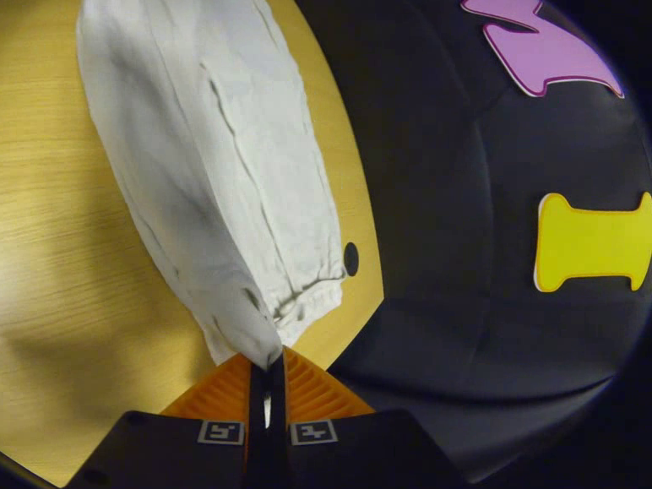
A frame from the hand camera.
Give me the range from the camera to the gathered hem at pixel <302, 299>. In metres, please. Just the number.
0.287
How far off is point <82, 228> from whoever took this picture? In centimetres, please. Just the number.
10.7
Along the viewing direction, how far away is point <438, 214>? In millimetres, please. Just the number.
423
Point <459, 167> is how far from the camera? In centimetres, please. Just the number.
37.2
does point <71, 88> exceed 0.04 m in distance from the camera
Yes
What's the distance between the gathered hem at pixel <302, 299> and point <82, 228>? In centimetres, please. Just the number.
22.5
